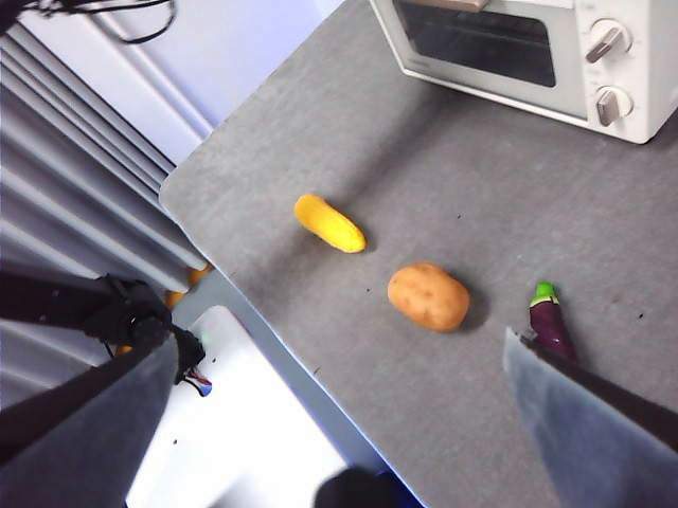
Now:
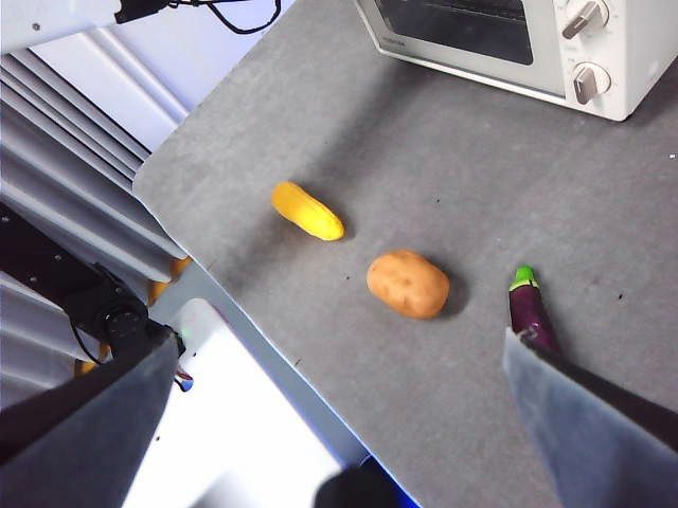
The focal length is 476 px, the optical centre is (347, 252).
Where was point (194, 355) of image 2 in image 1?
[214, 360]
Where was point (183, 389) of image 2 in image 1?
[202, 394]
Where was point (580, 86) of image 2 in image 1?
[602, 108]
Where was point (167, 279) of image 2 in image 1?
[185, 290]
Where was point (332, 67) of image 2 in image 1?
[356, 86]
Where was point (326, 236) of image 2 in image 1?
[348, 248]
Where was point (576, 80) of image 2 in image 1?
[599, 103]
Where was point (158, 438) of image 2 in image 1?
[175, 441]
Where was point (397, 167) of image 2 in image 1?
[419, 184]
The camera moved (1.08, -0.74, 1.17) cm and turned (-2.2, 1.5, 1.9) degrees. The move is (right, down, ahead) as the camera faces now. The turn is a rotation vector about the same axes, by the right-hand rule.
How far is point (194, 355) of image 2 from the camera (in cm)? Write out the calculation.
Same point in image 1: (214, 360)
Lens distortion: small
With the camera's turn undone = (214, 360) rotated by (2.2, -1.5, -1.9) degrees = (205, 346)
Disparity in x = 205 - 194 = 11 px
Pixels from centre = 205 - 347 = -142 px
Depth = (focal length * move right - pixels from centre * move ahead) / disparity = (476 * 1.08 - (-142) * 1.17) / 11 = (514.08 - (-166.14)) / 11 = 680.22 / 11 = 61.8 cm
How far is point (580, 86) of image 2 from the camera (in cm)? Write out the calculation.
Same point in image 1: (602, 108)
Lens distortion: small
With the camera's turn undone = (602, 108) rotated by (2.2, -1.5, -1.9) degrees = (584, 82)
Disparity in x = 584 - 580 = 4 px, too small to triangulate
Depth ~ 45.4 cm
